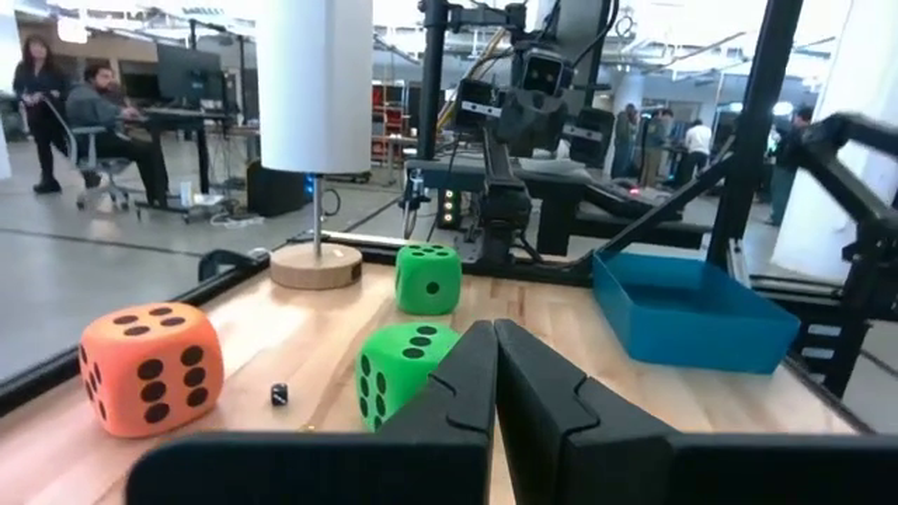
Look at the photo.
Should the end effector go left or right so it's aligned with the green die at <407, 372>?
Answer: left
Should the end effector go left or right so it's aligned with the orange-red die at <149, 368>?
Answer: left
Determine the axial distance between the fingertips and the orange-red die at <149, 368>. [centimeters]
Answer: approximately 18.6 cm
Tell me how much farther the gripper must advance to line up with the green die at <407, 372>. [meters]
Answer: approximately 0.185 m
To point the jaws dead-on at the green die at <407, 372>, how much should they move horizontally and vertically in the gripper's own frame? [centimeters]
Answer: left by 4.4 cm; down by 13.6 cm
